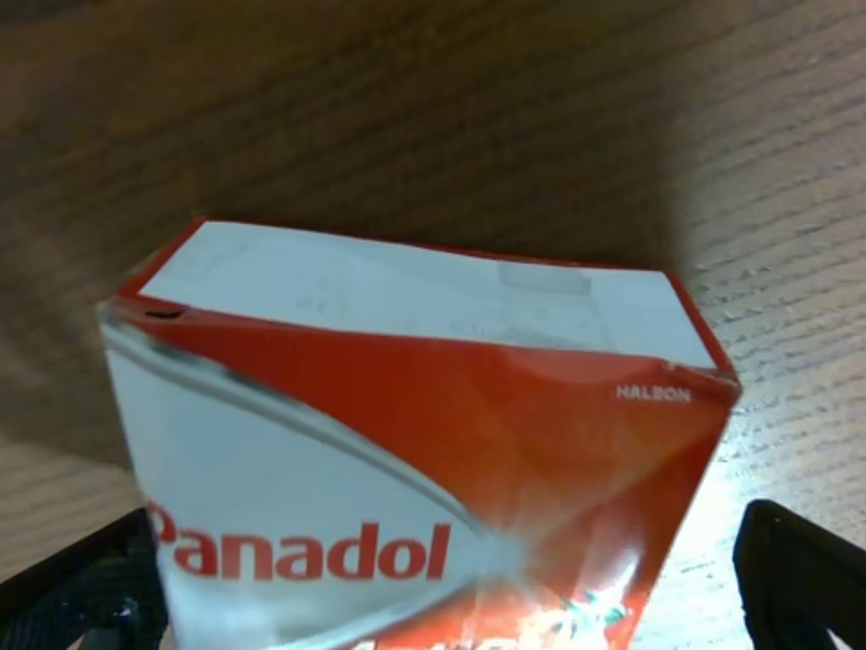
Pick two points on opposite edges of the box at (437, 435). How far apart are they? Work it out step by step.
Physical size ≈ 6.6 cm
Opposite edges: (127, 435), (720, 435)
Size in pixels = 720 - 127 = 593 px
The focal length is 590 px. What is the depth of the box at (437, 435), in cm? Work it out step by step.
Distance = focal length · physical size / size in pixels = 590 · 6.6 / 593 = 6.6 cm
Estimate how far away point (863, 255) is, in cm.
9.2
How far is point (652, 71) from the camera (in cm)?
7.9
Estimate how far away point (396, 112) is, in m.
0.080
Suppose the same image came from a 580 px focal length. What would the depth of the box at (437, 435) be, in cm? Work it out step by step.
Distance = focal length · physical size / size in pixels = 580 · 6.6 / 593 = 6.5 cm
